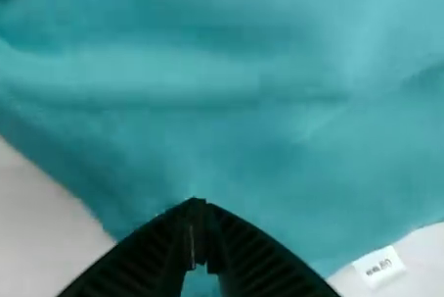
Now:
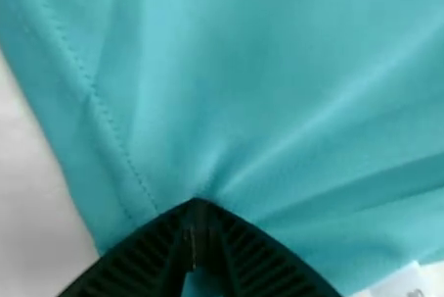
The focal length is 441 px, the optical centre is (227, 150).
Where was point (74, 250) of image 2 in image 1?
hidden
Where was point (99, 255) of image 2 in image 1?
hidden
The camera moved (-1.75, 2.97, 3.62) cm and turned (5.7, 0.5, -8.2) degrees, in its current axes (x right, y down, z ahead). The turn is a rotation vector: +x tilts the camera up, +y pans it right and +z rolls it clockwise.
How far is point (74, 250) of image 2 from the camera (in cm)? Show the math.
Same point in image 1: hidden, so can't triangulate
Estimated depth ≈ 12.7 cm
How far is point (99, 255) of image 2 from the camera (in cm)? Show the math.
Same point in image 1: hidden, so can't triangulate
Estimated depth ≈ 12.5 cm
